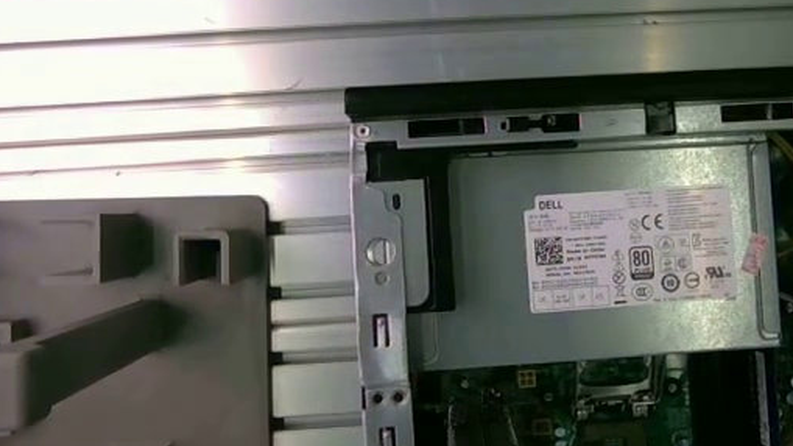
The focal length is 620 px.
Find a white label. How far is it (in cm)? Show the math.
Pixel: (605, 250)
Edge pixels: (526, 255), (733, 240)
Span in pixels = sqrt((733 - 526)^2 + (255 - 240)^2) = 208 px
Physical span ≈ 7.7 cm
Distance from the camera = focal length * physical span / span in pixels = 620 * 7.7 / 208 = 23.0 cm
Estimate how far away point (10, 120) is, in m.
0.376
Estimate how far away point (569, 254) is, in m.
0.225
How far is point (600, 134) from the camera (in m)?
0.218
